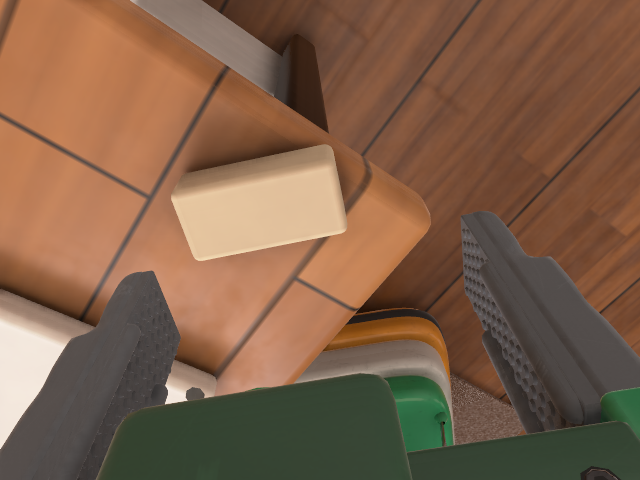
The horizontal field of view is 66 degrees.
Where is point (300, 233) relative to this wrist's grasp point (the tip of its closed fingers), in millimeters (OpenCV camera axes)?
(-7, -16, 86)

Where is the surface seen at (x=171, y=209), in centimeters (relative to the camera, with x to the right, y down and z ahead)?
(-8.0, -1.6, 26.6)

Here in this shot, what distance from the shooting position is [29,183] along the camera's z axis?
0.256 m

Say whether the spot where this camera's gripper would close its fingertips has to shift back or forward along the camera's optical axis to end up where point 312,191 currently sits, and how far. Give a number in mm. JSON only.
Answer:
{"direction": "forward", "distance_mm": 75}

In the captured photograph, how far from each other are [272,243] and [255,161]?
42 millimetres

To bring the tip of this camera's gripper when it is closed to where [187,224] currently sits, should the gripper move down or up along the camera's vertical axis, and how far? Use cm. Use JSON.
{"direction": "up", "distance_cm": 2.0}

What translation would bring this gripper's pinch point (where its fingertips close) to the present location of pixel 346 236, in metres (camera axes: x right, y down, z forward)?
(0.017, -0.015, 0.119)

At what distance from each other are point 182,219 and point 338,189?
0.076 m

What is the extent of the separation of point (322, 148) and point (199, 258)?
82mm

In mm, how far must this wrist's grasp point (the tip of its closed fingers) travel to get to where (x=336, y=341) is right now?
1014

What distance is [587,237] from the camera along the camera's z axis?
3.898 ft

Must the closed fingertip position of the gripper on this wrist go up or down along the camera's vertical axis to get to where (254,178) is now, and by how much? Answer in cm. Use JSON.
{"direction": "up", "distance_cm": 4.1}

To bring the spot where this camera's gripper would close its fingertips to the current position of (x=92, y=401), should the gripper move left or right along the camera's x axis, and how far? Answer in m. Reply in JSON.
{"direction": "left", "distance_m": 0.047}

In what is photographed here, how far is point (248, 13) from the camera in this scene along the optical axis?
0.929 metres

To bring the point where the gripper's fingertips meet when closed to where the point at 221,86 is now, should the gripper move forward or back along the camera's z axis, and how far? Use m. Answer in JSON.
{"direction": "forward", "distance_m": 0.080}

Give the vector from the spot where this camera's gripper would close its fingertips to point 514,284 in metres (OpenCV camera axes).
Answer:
(0.047, -0.002, -0.043)

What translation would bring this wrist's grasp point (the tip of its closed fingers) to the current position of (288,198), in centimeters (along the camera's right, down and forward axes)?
(-1.2, -3.2, 7.6)

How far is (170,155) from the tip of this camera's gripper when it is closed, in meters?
0.131

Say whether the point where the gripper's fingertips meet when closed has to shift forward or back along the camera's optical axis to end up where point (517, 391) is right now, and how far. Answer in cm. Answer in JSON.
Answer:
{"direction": "back", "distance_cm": 4.2}

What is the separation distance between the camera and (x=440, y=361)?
43.61 inches
